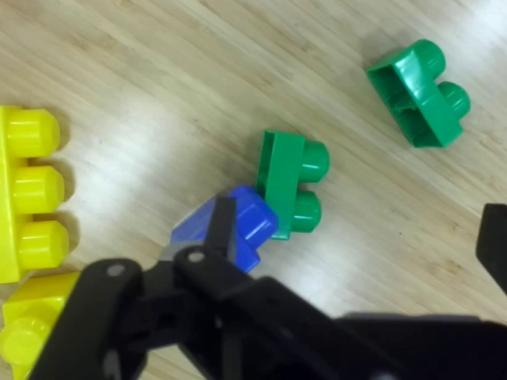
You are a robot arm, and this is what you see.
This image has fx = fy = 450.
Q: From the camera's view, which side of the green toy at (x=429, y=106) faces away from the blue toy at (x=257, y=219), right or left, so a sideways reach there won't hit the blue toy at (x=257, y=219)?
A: Right
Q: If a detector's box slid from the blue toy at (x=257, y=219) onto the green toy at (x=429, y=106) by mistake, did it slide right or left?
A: Right
